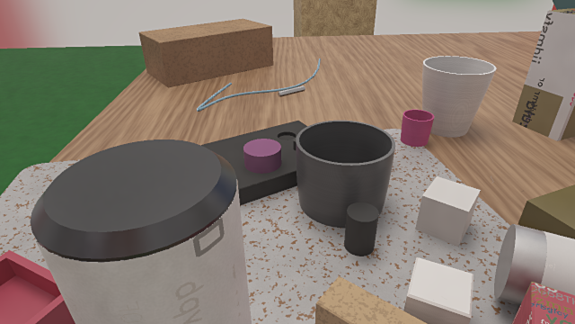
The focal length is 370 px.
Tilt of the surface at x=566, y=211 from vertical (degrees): 90°
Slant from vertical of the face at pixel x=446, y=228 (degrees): 0°
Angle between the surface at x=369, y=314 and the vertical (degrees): 90°
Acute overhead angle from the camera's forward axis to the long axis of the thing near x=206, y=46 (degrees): 54°
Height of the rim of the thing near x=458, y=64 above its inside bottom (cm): 7.1 centimeters
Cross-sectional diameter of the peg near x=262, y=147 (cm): 3.4 centimeters
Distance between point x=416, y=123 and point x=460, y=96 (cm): 5.4 centimeters
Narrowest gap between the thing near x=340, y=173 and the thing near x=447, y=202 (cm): 2.7 centimeters
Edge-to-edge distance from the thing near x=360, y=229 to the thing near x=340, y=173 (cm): 0.7 centimeters
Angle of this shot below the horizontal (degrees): 30°
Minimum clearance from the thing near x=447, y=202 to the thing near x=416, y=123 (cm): 10.8 centimeters
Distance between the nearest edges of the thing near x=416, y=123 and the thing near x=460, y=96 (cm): 1.1 centimeters
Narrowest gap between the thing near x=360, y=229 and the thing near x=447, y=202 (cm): 3.8 centimeters
